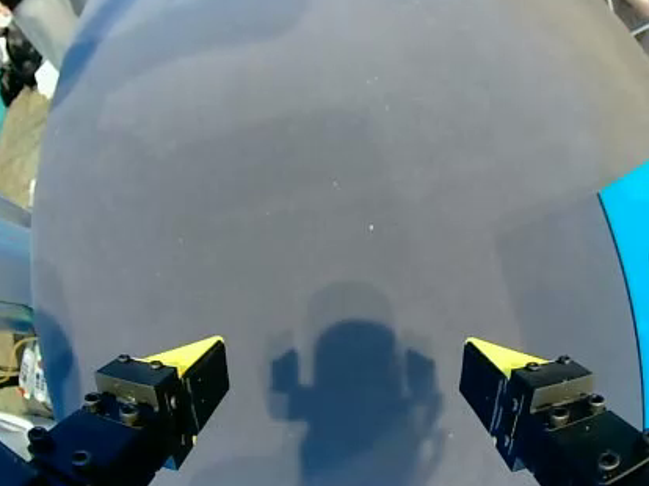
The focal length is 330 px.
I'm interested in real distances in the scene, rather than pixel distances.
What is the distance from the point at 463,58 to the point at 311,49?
0.548 ft

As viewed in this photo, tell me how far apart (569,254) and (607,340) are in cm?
10.2

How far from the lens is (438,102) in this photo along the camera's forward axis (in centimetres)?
28.6

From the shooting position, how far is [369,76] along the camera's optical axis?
29.7cm

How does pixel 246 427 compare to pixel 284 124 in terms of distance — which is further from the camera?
pixel 284 124

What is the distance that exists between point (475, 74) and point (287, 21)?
0.224 meters

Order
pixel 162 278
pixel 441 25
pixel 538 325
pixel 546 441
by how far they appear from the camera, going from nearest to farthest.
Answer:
1. pixel 546 441
2. pixel 538 325
3. pixel 162 278
4. pixel 441 25

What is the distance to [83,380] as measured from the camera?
255 millimetres

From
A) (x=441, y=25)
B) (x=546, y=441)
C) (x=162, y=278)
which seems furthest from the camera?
(x=441, y=25)

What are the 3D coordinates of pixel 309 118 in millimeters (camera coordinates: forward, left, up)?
(292, 15, 116)

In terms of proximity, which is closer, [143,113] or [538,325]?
[538,325]

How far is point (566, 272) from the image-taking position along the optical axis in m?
0.242

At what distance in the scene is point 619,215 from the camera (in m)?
0.242

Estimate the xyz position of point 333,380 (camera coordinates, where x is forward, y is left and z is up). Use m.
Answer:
(0.244, -0.006, -0.108)

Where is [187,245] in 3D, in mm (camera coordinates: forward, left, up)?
(275, 122, -3)

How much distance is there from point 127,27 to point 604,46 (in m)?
0.729

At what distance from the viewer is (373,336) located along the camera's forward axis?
24.8 centimetres

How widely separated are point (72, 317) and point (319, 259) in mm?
273

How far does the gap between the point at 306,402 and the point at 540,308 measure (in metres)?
0.212

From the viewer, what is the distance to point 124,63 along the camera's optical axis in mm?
336

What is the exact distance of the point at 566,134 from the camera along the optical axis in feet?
0.883

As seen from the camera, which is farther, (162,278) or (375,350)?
(162,278)

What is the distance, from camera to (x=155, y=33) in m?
0.343
